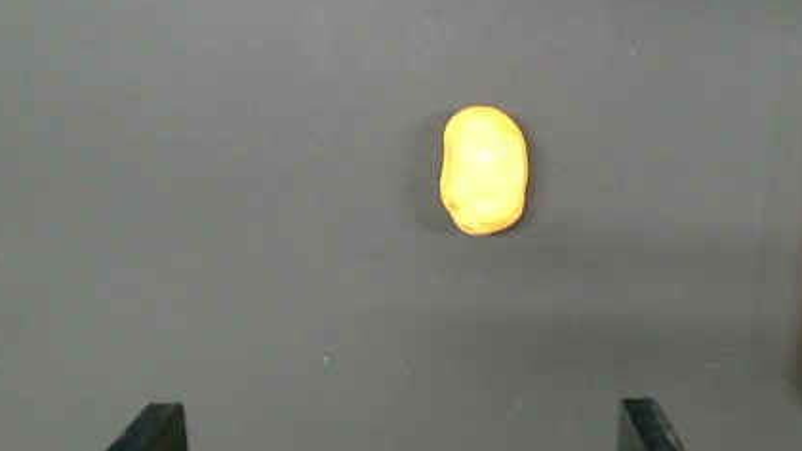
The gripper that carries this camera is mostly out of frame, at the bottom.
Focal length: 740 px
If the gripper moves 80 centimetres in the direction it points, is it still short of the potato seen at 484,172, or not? no
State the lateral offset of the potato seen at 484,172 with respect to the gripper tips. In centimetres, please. 3.3 right
